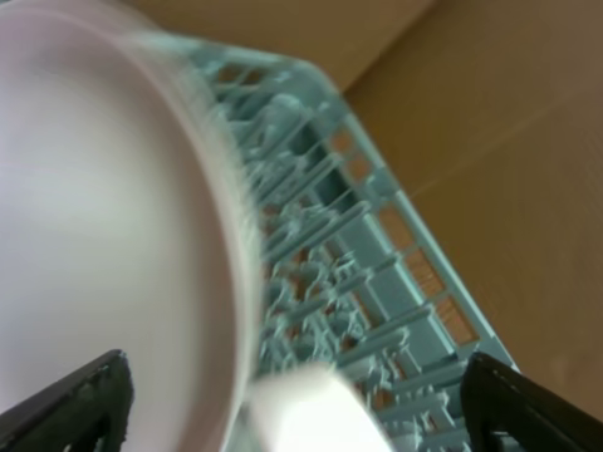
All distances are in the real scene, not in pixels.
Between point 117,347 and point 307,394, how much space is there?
0.091 metres

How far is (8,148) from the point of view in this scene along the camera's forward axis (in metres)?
0.148

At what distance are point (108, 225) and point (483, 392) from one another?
0.126 meters

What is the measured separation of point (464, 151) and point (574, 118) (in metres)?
0.121

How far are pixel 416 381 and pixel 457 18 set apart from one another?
16.96 inches

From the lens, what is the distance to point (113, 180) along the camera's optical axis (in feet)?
0.453

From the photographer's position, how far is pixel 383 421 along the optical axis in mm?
347

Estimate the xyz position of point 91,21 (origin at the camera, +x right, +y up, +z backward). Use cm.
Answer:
(-6.2, 6.0, -11.7)

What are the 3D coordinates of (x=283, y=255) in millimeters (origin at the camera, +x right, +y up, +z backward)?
(-17, -27, -375)

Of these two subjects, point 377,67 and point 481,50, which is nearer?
point 481,50

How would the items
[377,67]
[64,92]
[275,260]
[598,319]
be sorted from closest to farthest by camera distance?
[64,92] → [275,260] → [598,319] → [377,67]

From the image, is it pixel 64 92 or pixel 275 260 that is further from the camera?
pixel 275 260

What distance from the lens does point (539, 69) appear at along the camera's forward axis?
460 mm

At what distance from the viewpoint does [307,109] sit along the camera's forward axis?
0.426 m

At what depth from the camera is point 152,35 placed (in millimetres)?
288

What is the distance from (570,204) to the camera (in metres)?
0.459

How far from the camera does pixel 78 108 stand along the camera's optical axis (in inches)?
5.29

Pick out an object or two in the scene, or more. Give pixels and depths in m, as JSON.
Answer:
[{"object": "pink plate", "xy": [62, 226], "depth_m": 0.151}]
